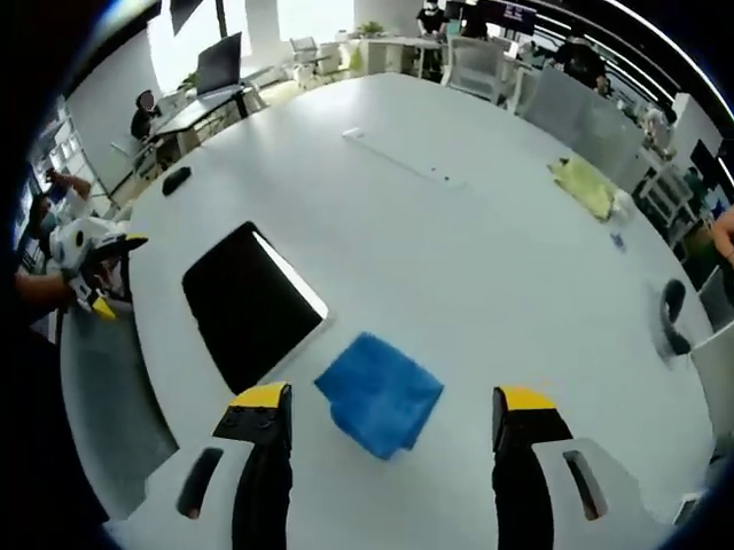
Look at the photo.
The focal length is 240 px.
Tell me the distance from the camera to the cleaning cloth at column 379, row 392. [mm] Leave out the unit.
225
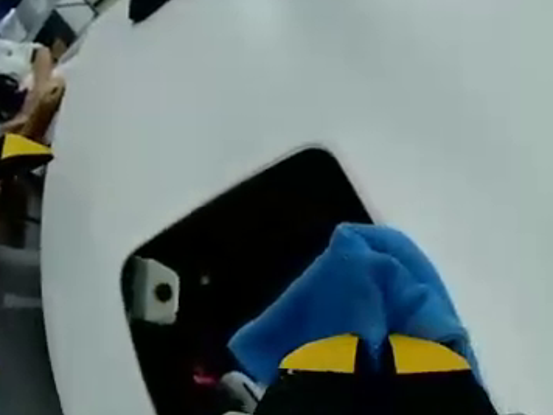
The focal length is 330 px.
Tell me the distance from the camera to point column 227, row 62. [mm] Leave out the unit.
245
